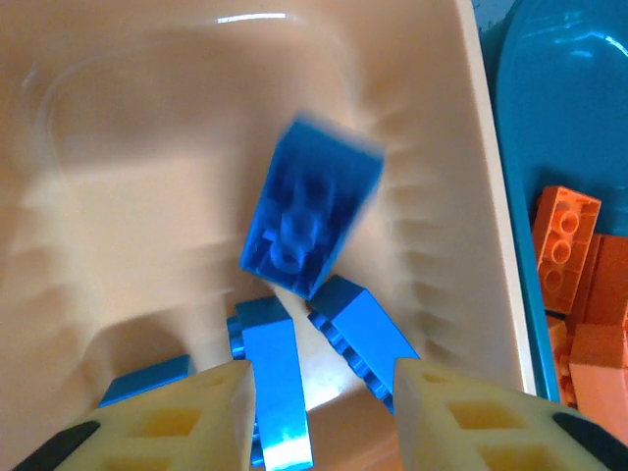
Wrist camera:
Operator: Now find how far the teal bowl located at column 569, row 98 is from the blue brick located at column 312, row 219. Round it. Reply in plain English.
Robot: Straight line: 17 centimeters.
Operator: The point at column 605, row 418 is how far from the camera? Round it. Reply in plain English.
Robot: Looks like 17 centimeters.
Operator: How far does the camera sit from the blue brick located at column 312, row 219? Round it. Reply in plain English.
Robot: It's 13 centimeters away.
